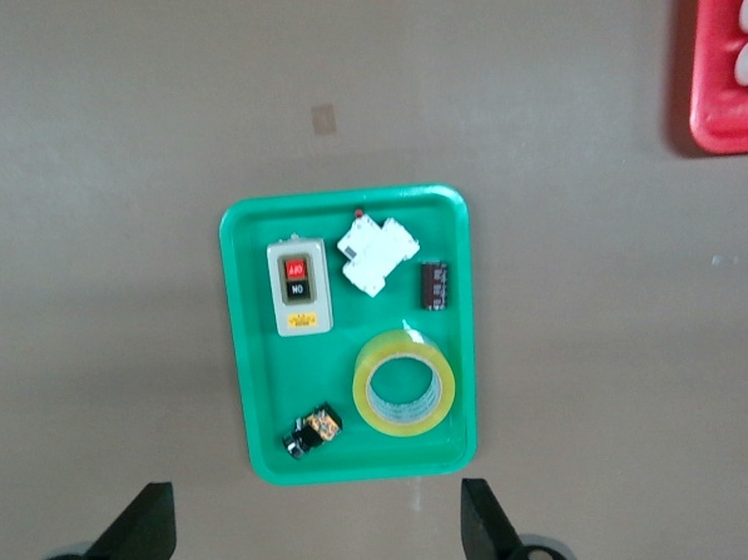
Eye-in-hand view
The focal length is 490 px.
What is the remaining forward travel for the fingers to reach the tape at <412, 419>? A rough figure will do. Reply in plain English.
Ignoring sideways offset, the tape at <412, 419> is ahead of the fingertips along the gripper's pointing direction by 37cm.
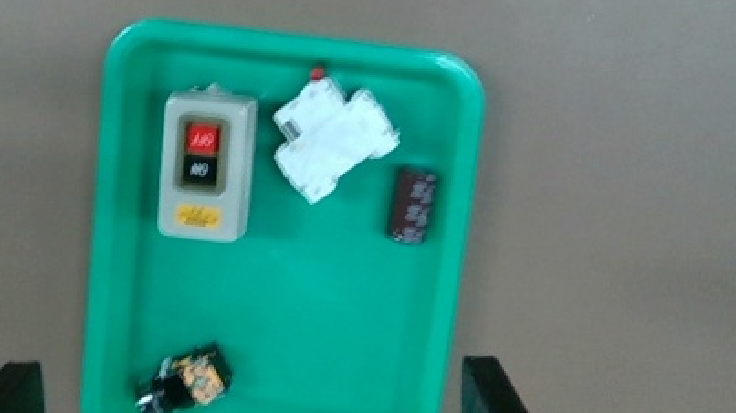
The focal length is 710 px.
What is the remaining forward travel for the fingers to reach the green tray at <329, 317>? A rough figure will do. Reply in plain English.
Ignoring sideways offset, the green tray at <329, 317> is ahead of the fingertips along the gripper's pointing direction by 36cm.
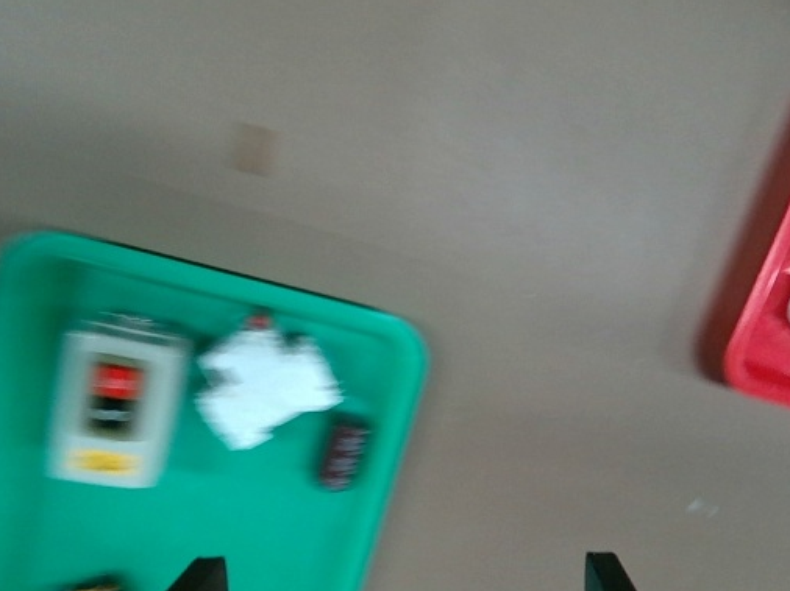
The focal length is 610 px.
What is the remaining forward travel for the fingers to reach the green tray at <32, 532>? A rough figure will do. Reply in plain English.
Ignoring sideways offset, the green tray at <32, 532> is ahead of the fingertips along the gripper's pointing direction by 25cm.
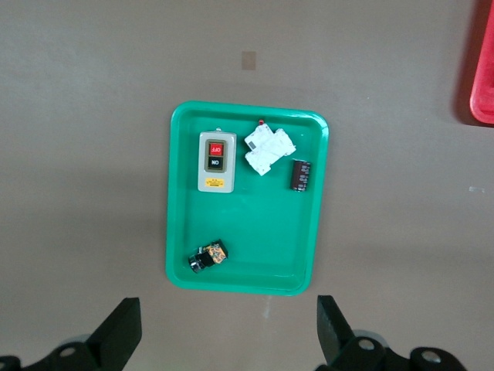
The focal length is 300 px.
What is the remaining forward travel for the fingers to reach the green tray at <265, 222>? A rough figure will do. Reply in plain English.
Ignoring sideways offset, the green tray at <265, 222> is ahead of the fingertips along the gripper's pointing direction by 39cm.
